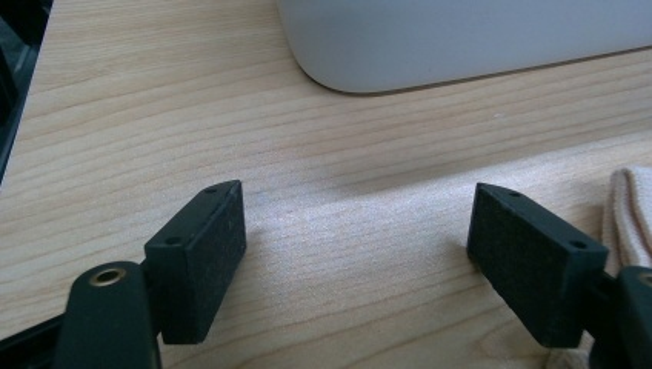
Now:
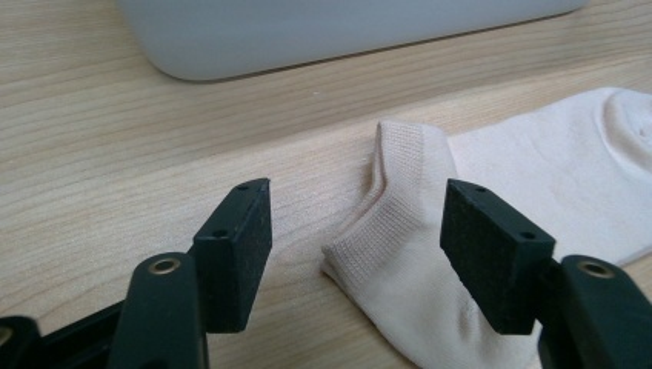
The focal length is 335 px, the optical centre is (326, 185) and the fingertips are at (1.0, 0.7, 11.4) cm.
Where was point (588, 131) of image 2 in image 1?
out of view
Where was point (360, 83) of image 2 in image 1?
[554, 105]
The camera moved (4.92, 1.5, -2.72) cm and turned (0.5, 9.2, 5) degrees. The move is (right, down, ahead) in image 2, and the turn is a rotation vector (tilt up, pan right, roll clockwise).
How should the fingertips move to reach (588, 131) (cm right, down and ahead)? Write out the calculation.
In image 1: out of view, so can't triangulate
Depth ~ 17.5 cm
Right of the camera = (x - centre x) * depth / focal length = (588 - 326) * 17.5 / 335 = 13.7 cm
Down from the camera = (y - centre y) * depth / focal length = (131 - 185) * 17.5 / 335 = -2.8 cm
From the fingertips = (right, down, depth) - fingertips = (13.7, -2.8, 17.5) - (1.0, 0.7, 11.4) = (12.7, -3.5, 6.1) cm
Is that point where the fingertips would close? no
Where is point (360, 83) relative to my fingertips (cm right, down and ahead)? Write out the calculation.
In image 1: (554, 105)
Lens distortion: small
Without the rotation = (554, 105) rotated by (-0.5, -9.2, -5) degrees = (475, 99)
Parallax in x = 475 - 360 = 115 px
Pixels from centre = 475 - 326 = 149 px
Depth = (focal length * move right - pixels from centre * move ahead) / parallax = (335 * 4.92 - 149 * (-2.72)) / 115 = (1648.2 - (-405.28)) / 115 = 2053.48 / 115 = 17.9 cm
Right of the camera = (x - centre x) * depth / focal length = (360 - 326) * 17.9 / 335 = 1.8 cm
Down from the camera = (y - centre y) * depth / focal length = (83 - 185) * 17.9 / 335 = -5.5 cm
From the fingertips = (right, down, depth) - fingertips = (1.8, -5.5, 17.9) - (1.0, 0.7, 11.4) = (0.8, -6.2, 6.5) cm
Is that point where the fingertips would close? no
